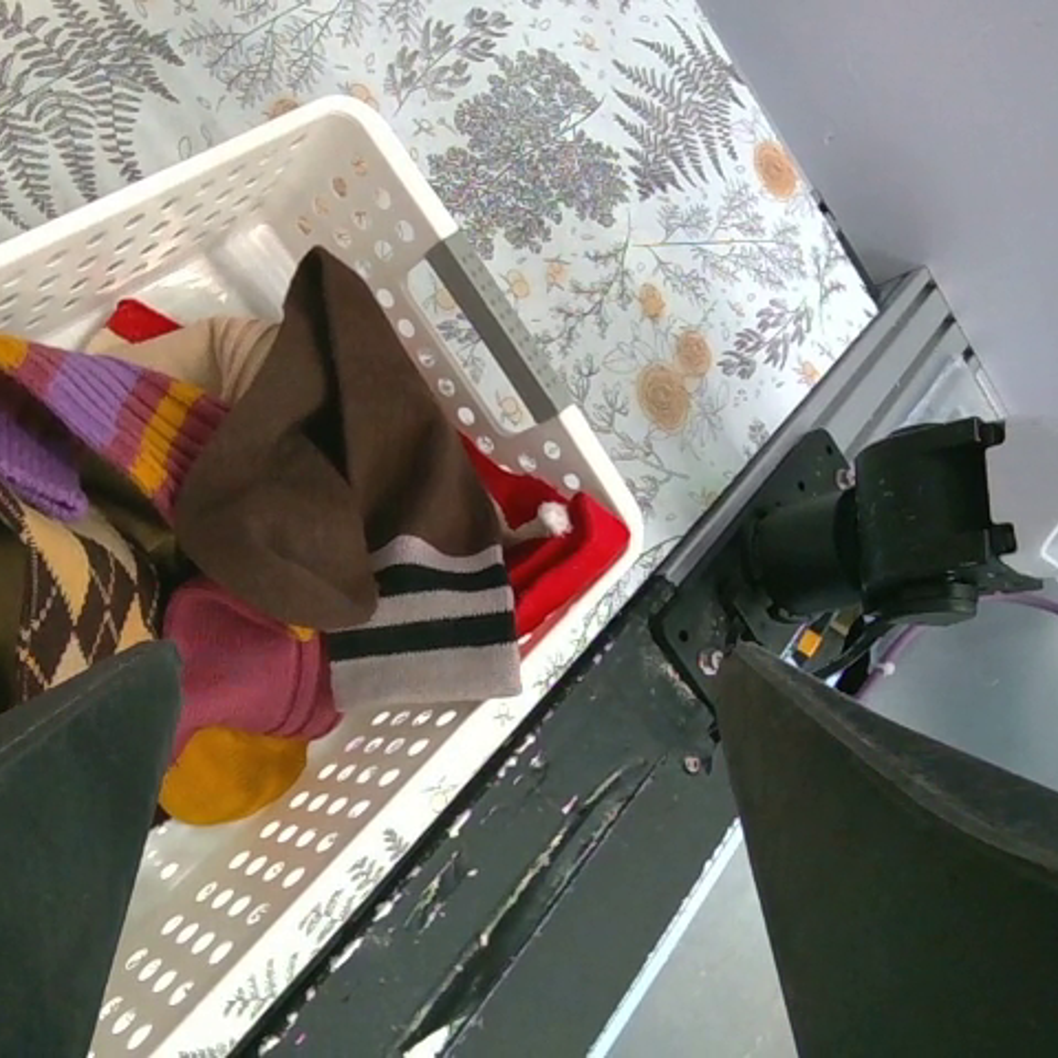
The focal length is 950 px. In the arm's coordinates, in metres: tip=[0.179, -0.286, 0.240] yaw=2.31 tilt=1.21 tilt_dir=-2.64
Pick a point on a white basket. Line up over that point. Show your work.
White basket: at (188, 243)
Going straight down, the gripper lands at: (110, 736)
Gap right in the image ≈ 0.003 m
Gap up in the image ≈ 0.186 m
Image right, in the arm's axes = (cos(yaw), sin(yaw)) = (cos(2.31), sin(2.31)) = (-0.674, 0.739)
Image up, in the arm's axes = (-sin(yaw), cos(yaw)) = (-0.739, -0.674)
Move = gap right × image right + gap up × image up = 0.003 × (-0.674, 0.739) + 0.186 × (-0.739, -0.674) = (-0.139, -0.123) m
Target = tip + move = (0.179, -0.286) + (-0.139, -0.123) = (0.040, -0.409) m
Distance to move = √((-0.139)² + (-0.123)²) = 0.186 m
Lined up already (within 0.02 m)? 0.186 ≥ 0.02, so no
